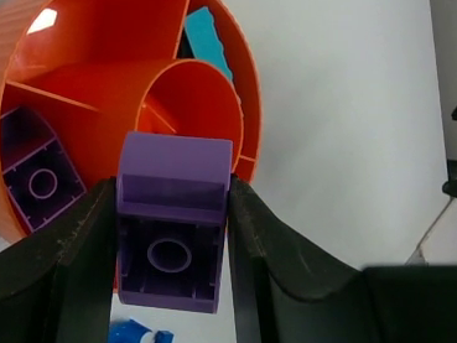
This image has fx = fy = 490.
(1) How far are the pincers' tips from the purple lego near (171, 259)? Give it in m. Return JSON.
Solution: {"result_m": 0.021}
